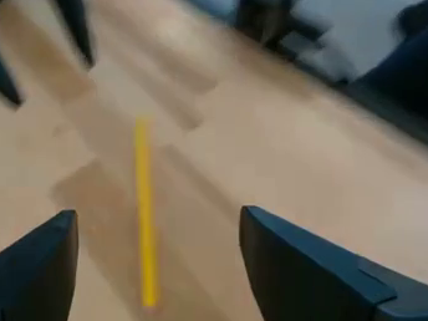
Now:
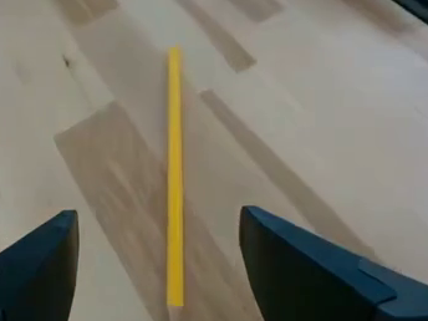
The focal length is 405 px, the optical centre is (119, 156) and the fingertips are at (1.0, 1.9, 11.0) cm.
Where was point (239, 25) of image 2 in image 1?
[187, 97]
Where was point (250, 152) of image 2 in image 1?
[204, 190]
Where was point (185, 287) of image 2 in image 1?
[158, 297]
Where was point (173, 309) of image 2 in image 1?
[149, 314]
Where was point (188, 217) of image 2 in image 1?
[160, 245]
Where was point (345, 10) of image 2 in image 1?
[264, 83]
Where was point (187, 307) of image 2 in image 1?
[160, 313]
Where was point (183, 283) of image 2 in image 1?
[156, 294]
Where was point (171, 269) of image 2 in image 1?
[145, 284]
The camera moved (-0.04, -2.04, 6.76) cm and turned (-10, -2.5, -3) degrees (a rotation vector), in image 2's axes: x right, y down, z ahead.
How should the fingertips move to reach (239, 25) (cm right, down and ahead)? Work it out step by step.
Match in image 1: (187, 97)
Lens distortion: small
Without the rotation = (187, 97) rotated by (10, 2.5, 3) degrees = (214, 26)
Parallax in x = 214 - 239 = -25 px
Pixels from centre = 214 - 119 = 95 px
Depth = (focal length * move right - pixels from centre * move ahead) / parallax = (405 * (-0.04) - 95 * 6.76) / (-25) = (-16.2 - 642.2) / (-25) = -658.4 / (-25) = 26.3 cm
Right of the camera = (x - centre x) * depth / focal length = (239 - 119) * 26.3 / 405 = 7.8 cm
Down from the camera = (y - centre y) * depth / focal length = (25 - 156) * 26.3 / 405 = -8.5 cm
Offset = (right, down, depth) - fingertips = (7.8, -8.5, 26.3) - (1.0, 1.9, 11.0) = (6.8, -10.4, 15.3) cm
Would closing now pinch that exact spot? no
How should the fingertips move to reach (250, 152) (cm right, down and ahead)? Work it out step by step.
Match in image 1: (204, 190)
Lens distortion: small
Without the rotation = (204, 190) rotated by (10, 2.5, 3) degrees = (223, 124)
Parallax in y = 124 - 152 = -28 px
Pixels from centre = 124 - 156 = -32 px
Depth = (focal length * move down - pixels from centre * move ahead) / parallax = (405 * (-2.04) - (-32) * 6.76) / (-28) = (-826.2 - (-216.32)) / (-28) = -609.88 / (-28) = 21.8 cm
Right of the camera = (x - centre x) * depth / focal length = (250 - 119) * 21.8 / 405 = 7.1 cm
Down from the camera = (y - centre y) * depth / focal length = (152 - 156) * 21.8 / 405 = -0.2 cm
Offset = (right, down, depth) - fingertips = (7.1, -0.2, 21.8) - (1.0, 1.9, 11.0) = (6.1, -2.1, 10.8) cm
Would closing now pinch that exact spot? no
